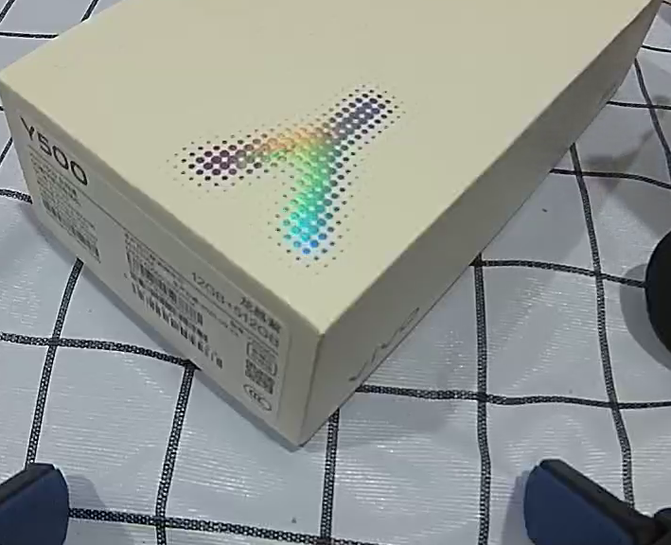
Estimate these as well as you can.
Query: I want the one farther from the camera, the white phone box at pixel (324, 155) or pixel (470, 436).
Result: pixel (470, 436)
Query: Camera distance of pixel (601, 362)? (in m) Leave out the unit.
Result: 0.169
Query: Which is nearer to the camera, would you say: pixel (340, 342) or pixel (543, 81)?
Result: pixel (340, 342)
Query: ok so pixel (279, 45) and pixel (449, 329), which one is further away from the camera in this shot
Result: pixel (449, 329)
